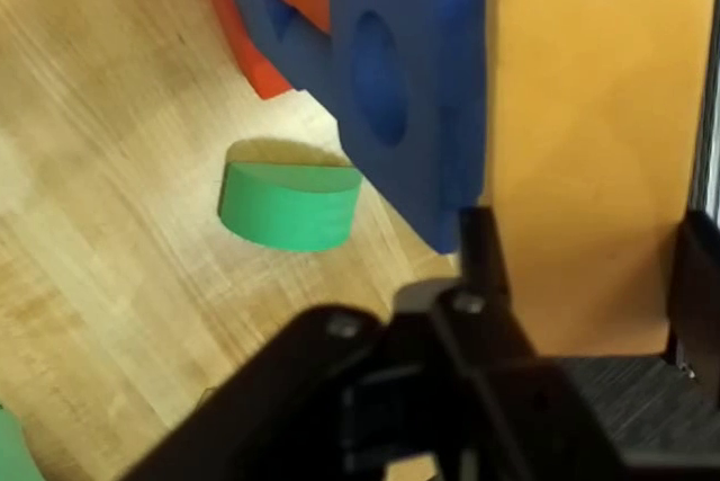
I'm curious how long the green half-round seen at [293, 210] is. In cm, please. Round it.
8 cm
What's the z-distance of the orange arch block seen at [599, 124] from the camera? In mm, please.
165 mm
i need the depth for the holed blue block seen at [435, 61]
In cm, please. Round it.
20 cm
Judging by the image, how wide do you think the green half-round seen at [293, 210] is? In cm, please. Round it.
5 cm
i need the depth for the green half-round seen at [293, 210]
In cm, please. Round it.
46 cm
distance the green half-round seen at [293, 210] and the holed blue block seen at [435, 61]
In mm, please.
280 mm
